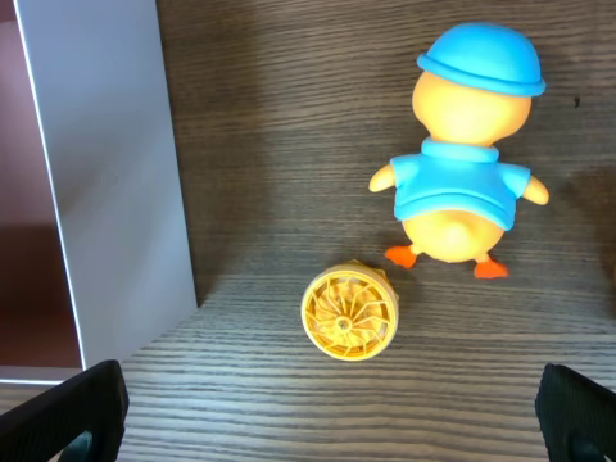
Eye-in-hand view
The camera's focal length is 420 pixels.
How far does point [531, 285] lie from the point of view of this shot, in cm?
21.2
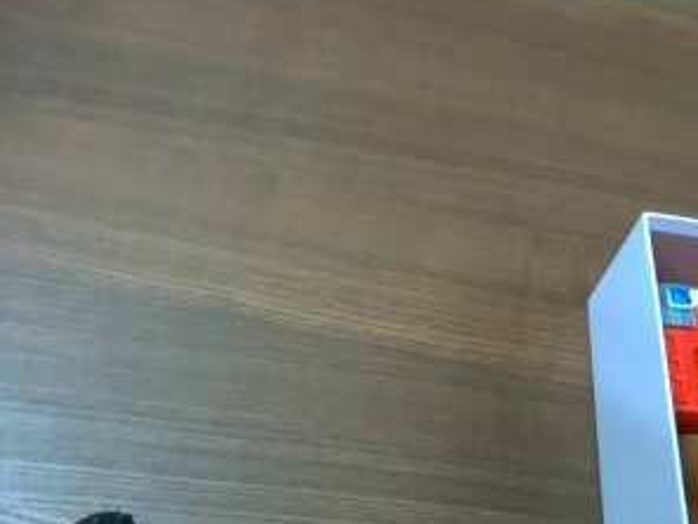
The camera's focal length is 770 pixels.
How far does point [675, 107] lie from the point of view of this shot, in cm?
56.1
